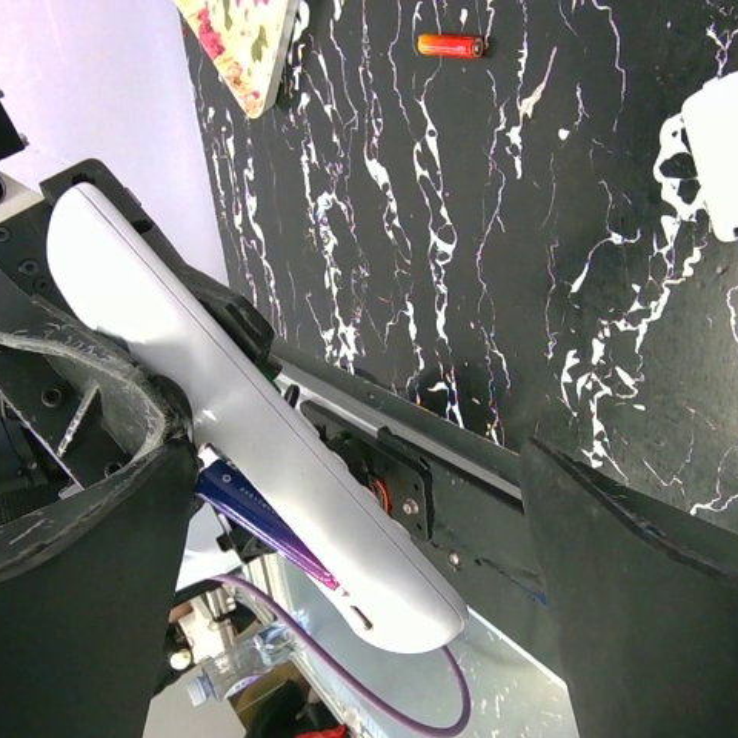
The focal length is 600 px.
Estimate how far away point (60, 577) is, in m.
0.081
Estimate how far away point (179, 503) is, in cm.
13.2
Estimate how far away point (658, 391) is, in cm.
29.5
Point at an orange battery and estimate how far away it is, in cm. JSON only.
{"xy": [431, 45], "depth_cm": 33.3}
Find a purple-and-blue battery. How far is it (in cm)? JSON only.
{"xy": [226, 491], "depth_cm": 14.6}
